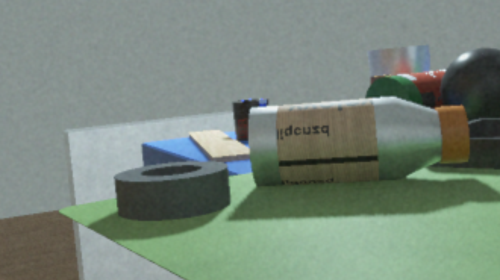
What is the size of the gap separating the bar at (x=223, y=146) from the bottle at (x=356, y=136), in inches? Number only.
3.7
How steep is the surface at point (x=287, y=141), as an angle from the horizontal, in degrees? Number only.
78
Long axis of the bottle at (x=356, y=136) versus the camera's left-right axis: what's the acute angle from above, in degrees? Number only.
9
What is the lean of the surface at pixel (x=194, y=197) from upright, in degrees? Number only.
0
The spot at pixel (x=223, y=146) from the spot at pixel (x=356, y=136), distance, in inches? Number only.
8.7
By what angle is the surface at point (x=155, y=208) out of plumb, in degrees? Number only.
0
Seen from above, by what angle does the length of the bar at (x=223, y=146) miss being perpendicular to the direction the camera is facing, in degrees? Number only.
80
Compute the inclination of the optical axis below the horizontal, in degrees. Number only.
6
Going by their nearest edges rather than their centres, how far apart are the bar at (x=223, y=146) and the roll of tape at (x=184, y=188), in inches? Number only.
4.7
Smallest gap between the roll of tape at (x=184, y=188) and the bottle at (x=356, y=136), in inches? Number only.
0.6
